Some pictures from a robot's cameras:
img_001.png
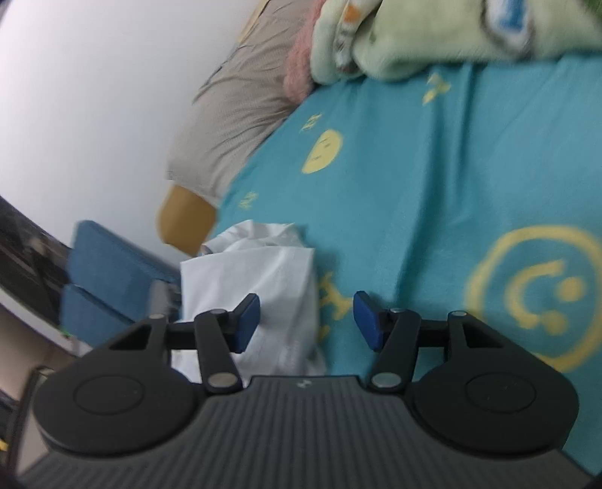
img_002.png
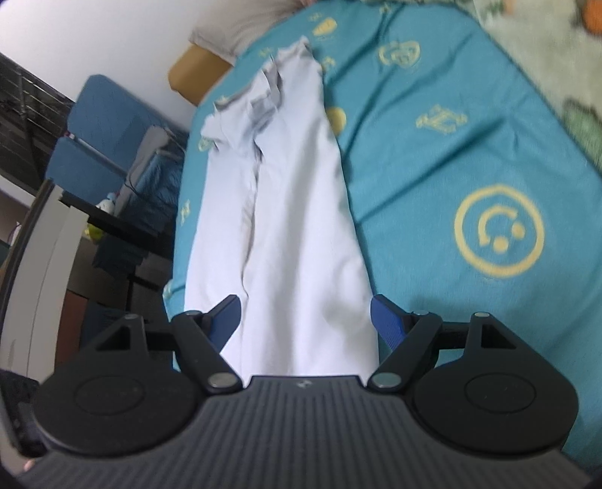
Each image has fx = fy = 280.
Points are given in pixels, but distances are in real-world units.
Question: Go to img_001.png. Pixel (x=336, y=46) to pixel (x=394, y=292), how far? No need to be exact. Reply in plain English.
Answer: The real-world distance between pixel (x=336, y=46) and pixel (x=394, y=292) is approximately 309 millimetres.

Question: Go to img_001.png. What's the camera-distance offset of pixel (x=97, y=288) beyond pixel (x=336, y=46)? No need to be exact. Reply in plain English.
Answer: Pixel (x=97, y=288) is farther from the camera than pixel (x=336, y=46) by 729 millimetres.

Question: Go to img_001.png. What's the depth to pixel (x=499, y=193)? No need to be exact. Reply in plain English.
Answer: Along the camera's viewing axis, pixel (x=499, y=193) is 130 millimetres out.

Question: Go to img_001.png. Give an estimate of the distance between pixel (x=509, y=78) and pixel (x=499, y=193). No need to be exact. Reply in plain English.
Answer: Straight-line distance, pixel (x=509, y=78) to pixel (x=499, y=193): 95 millimetres.

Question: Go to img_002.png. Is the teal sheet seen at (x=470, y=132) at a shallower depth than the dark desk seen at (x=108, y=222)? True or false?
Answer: True.

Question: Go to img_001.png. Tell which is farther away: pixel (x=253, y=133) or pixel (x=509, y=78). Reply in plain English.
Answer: Given pixel (x=253, y=133) and pixel (x=509, y=78), the farther one from the lens is pixel (x=253, y=133).

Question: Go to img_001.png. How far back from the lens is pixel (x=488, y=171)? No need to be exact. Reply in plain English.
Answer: In camera coordinates, pixel (x=488, y=171) has a depth of 141 millimetres.

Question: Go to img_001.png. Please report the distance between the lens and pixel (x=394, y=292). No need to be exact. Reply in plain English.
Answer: The range from the camera to pixel (x=394, y=292) is 148 millimetres.

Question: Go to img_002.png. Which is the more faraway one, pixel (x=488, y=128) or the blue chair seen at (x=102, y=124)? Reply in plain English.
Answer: Of the pair pixel (x=488, y=128) and the blue chair seen at (x=102, y=124), the one farther out is the blue chair seen at (x=102, y=124).

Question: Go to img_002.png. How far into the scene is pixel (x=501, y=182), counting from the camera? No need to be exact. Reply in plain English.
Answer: From the lens, pixel (x=501, y=182) is about 186 millimetres away.

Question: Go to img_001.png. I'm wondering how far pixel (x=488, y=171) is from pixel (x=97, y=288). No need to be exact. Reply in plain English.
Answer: The 3D distance between pixel (x=97, y=288) and pixel (x=488, y=171) comes to 1434 millimetres.

